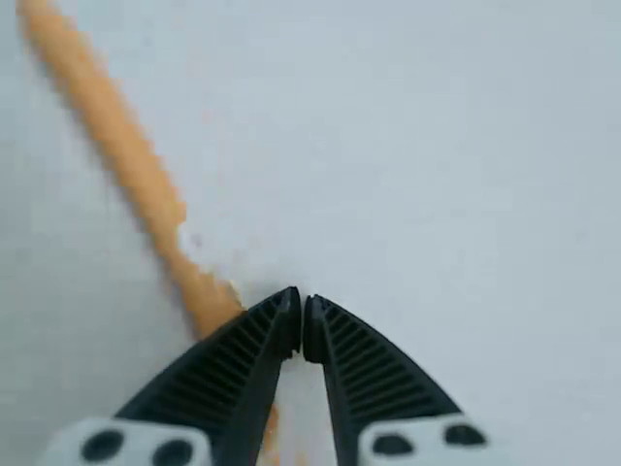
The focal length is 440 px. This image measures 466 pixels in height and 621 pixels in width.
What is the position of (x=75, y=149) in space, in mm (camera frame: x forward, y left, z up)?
(133, 74, 25)

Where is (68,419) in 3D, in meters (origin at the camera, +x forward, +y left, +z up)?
(0.135, 0.077, -0.057)

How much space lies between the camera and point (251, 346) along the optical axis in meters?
0.110

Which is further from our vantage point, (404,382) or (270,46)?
(270,46)

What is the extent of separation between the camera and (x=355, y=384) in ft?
0.305

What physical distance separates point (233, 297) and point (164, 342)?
2.6 centimetres

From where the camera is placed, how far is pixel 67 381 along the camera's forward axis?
0.135 meters

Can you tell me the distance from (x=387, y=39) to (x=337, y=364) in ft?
0.377

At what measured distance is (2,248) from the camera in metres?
0.128

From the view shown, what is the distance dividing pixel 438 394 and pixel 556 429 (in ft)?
0.426

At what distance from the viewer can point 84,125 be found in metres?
0.133

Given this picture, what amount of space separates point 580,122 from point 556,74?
2.2 cm

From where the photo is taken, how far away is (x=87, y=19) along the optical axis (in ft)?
0.433

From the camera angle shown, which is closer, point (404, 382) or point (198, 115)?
point (404, 382)

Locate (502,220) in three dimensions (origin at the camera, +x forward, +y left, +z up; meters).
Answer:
(0.171, -0.071, 0.005)

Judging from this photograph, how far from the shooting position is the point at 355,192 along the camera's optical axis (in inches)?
6.06

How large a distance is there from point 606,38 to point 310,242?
152mm

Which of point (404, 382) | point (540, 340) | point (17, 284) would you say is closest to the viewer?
point (404, 382)

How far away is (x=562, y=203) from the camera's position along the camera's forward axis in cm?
17.9

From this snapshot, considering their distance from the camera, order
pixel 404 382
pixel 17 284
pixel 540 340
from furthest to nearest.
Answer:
pixel 540 340
pixel 17 284
pixel 404 382

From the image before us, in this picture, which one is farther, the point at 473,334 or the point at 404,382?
the point at 473,334

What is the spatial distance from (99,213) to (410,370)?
10.3 cm

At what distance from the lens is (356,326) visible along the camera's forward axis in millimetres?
115
